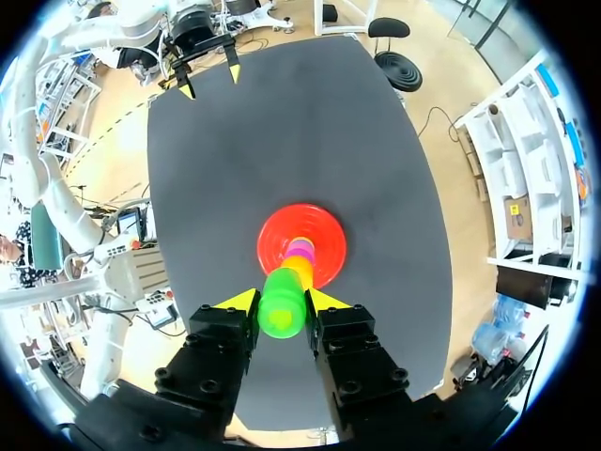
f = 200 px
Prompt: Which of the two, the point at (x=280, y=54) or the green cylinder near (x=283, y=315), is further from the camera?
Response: The farther one is the point at (x=280, y=54).

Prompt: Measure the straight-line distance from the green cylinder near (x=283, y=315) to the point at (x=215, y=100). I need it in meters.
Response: Just about 0.514 metres.

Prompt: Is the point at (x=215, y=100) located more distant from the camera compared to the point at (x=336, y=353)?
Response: yes

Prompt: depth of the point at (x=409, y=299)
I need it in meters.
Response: 0.354 metres.

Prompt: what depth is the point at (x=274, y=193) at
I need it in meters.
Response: 0.396 metres, roughly.

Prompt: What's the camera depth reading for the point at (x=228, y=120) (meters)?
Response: Around 0.414 metres.

